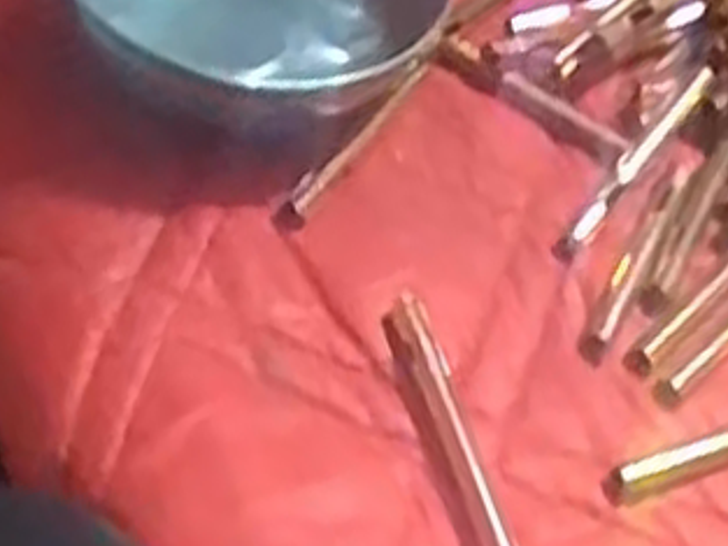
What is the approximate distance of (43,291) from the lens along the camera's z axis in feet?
1.595

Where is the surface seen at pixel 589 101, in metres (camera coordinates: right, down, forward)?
(0.079, -0.061, 0.550)

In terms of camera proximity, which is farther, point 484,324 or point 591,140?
point 591,140

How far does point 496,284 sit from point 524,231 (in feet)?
0.086

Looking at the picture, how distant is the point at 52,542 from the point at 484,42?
25.6 cm

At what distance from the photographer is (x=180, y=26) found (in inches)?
21.84

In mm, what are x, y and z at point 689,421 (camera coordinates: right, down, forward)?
(97, 45, 468)

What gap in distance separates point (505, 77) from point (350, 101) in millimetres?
74

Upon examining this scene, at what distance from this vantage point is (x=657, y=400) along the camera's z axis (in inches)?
18.62

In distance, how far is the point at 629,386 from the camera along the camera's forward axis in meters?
0.476

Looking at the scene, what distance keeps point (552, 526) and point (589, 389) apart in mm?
53

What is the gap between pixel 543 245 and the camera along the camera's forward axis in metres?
0.516

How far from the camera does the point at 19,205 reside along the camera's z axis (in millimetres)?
503

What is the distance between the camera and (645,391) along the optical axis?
47.5cm

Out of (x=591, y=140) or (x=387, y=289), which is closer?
(x=387, y=289)

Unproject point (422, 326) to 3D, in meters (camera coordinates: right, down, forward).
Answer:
(0.017, 0.016, 0.467)

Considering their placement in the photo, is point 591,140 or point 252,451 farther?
point 591,140

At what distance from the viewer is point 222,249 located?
0.482 m

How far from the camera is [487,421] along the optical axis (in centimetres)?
46.2

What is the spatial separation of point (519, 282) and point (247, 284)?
9.1 cm

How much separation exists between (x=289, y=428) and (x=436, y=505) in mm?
48
